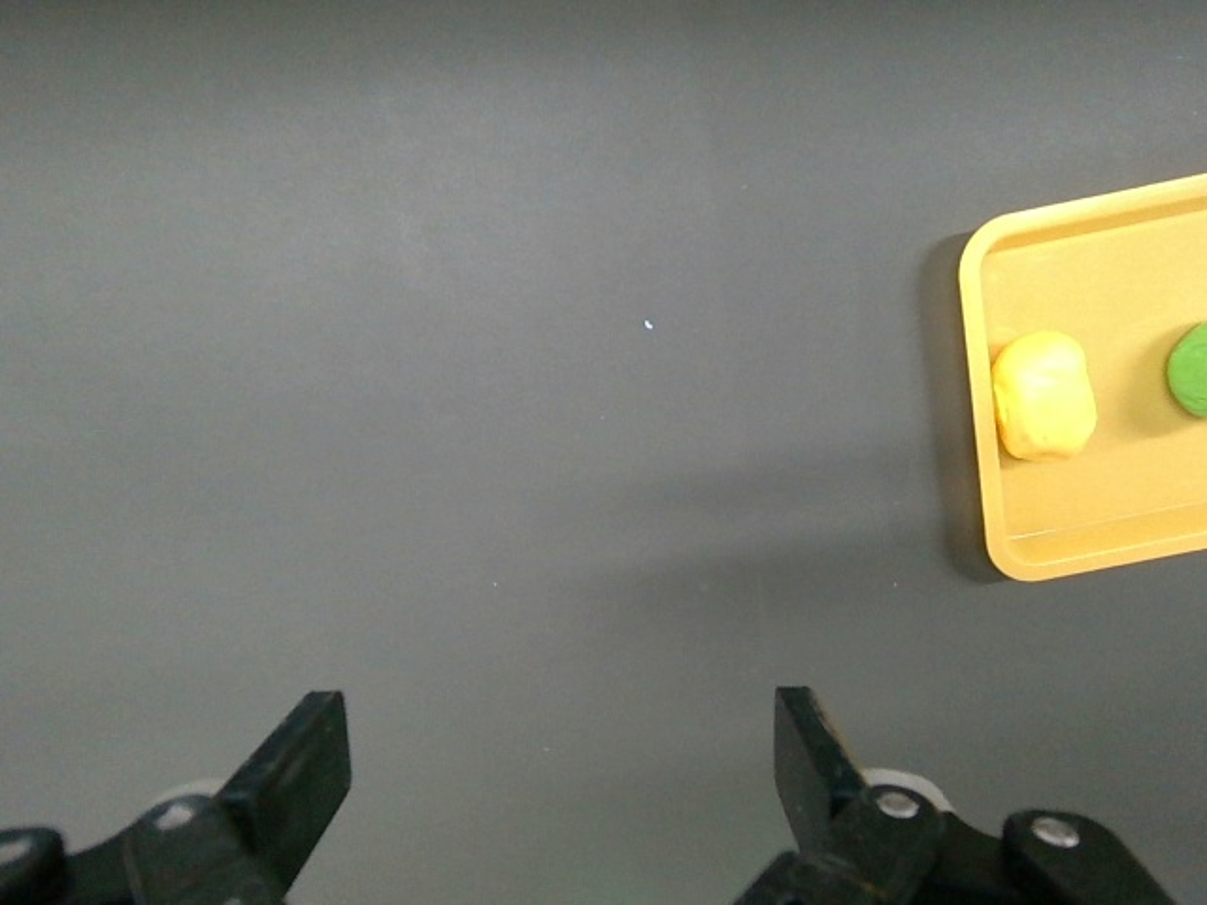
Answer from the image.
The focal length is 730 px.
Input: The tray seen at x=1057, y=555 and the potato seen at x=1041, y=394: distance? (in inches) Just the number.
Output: 5.2
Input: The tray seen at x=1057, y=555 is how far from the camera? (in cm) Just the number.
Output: 53.3
